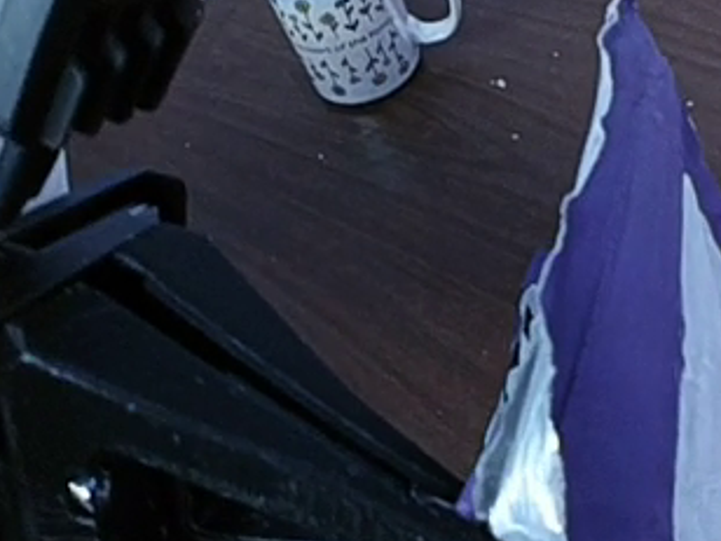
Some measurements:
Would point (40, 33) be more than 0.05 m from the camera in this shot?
yep
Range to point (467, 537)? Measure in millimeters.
around 108 mm
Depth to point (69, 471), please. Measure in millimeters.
around 108 mm
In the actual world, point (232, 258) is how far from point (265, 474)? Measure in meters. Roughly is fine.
around 0.46 m
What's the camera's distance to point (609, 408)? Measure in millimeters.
around 125 mm
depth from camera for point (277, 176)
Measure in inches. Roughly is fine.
around 23 in
